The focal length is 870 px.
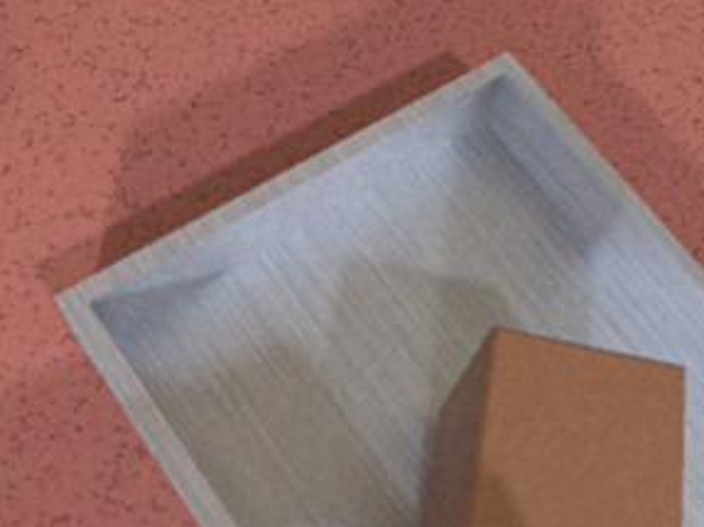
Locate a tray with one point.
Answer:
[339,427]

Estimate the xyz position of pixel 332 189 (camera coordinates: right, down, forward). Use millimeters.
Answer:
(-4, -16, 193)

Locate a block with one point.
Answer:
(553, 496)

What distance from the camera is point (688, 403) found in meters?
0.191

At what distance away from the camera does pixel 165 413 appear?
0.594 feet

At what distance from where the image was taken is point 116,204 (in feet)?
0.667

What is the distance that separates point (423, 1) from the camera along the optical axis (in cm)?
23.7

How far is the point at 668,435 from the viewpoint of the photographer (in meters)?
0.132

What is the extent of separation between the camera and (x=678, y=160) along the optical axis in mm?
223

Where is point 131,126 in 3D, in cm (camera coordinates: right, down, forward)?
(-5.2, -3.3, 21.2)

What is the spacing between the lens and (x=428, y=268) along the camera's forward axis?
20.0 centimetres

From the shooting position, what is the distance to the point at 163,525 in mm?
175
